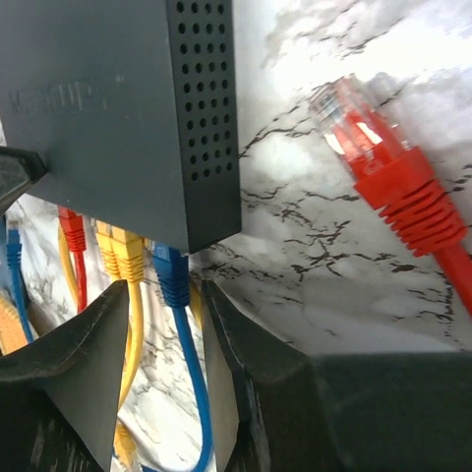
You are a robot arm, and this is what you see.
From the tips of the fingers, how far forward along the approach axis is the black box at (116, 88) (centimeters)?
3.4 centimeters.
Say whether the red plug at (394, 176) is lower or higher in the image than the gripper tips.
Higher.
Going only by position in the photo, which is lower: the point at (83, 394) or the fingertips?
The point at (83, 394).
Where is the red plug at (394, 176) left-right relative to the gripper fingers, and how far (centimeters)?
Right 5.1 centimeters.
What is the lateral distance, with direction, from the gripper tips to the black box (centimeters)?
Left 1.4 centimeters.
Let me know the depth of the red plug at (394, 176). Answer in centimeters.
8.1 centimeters.
